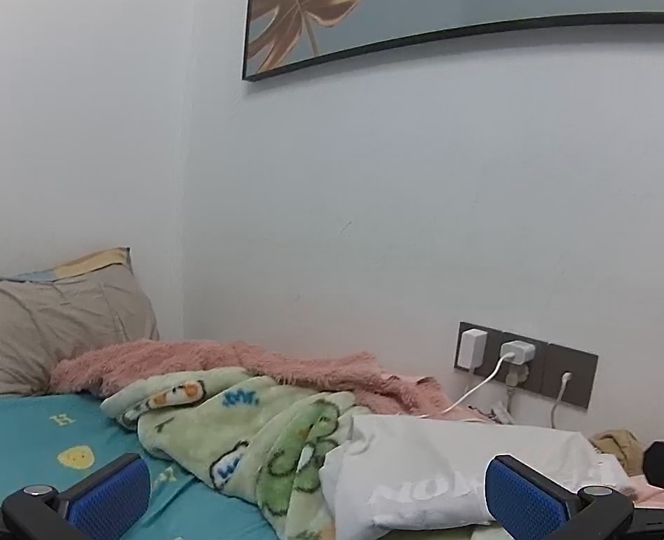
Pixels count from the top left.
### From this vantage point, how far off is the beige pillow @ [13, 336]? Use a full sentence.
The beige pillow @ [13, 336] sits 104.1 centimetres from the camera.

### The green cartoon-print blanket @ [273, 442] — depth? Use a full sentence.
The green cartoon-print blanket @ [273, 442] sits 75.9 centimetres from the camera.

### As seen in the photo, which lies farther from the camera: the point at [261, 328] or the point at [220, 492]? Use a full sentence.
In terms of distance to the camera, between the point at [261, 328] and the point at [220, 492] the larger belongs to the point at [261, 328].

